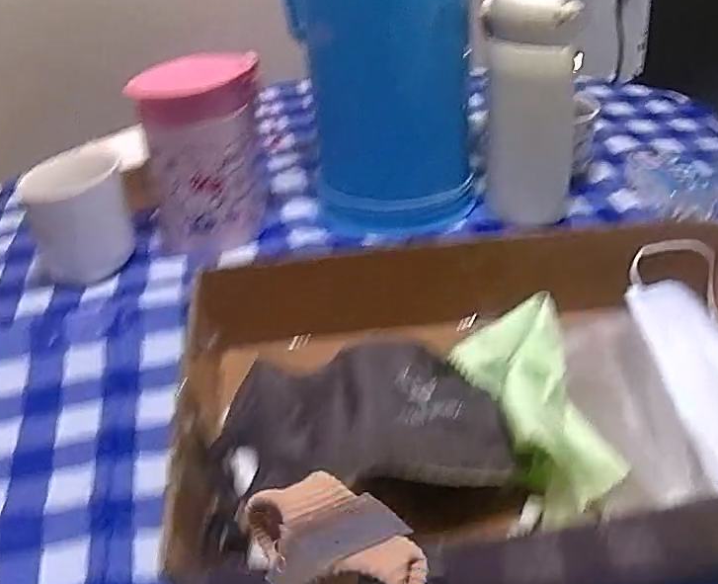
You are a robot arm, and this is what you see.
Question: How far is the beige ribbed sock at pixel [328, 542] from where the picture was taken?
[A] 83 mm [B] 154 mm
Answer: [B] 154 mm

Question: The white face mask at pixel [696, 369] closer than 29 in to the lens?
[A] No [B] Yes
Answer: [B] Yes

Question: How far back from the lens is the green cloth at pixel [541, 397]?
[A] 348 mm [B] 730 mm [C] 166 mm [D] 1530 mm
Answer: [A] 348 mm

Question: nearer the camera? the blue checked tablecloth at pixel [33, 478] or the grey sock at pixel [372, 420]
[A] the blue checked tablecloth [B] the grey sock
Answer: [B] the grey sock

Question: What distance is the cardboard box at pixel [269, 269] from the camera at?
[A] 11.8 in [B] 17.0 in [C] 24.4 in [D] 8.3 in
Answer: [B] 17.0 in

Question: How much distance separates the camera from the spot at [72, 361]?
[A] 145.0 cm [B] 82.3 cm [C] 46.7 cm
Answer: [C] 46.7 cm

